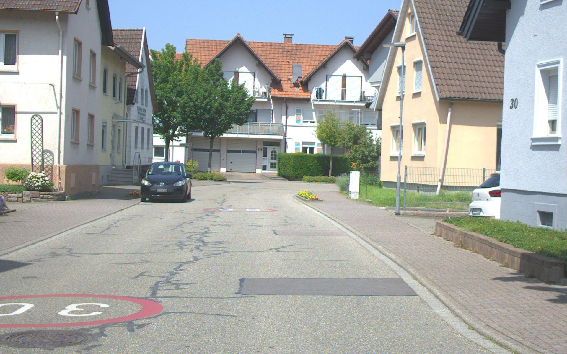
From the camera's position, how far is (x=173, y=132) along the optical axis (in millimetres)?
67088

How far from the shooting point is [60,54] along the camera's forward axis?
3400cm

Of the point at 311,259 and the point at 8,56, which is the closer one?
the point at 311,259

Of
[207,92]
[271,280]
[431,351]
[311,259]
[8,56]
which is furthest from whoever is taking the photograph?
[207,92]

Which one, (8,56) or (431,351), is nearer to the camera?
(431,351)

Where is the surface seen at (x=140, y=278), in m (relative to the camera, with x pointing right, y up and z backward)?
(-1.84, -1.36, -13.20)

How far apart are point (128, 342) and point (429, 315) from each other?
127 inches

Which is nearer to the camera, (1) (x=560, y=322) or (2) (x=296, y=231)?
(1) (x=560, y=322)

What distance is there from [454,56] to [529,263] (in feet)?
97.2

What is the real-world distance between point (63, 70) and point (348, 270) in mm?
21853

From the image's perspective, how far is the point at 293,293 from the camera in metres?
11.7

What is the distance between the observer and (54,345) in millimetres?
8548

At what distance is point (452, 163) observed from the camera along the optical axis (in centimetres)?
4127

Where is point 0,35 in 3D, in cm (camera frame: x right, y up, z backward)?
(-955, 466, -3438)

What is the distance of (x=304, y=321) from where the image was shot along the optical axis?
976cm

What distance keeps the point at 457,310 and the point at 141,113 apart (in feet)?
156

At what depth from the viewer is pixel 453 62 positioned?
42.2 meters

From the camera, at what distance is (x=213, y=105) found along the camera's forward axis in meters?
63.7

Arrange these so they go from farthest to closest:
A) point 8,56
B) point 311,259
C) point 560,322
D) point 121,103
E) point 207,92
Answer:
point 207,92 > point 121,103 > point 8,56 > point 311,259 > point 560,322

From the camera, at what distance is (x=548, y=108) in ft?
64.4

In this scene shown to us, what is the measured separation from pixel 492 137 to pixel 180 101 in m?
28.8

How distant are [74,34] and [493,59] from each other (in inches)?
723

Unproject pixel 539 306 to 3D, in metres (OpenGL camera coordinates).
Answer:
(2.71, -1.39, -10.62)
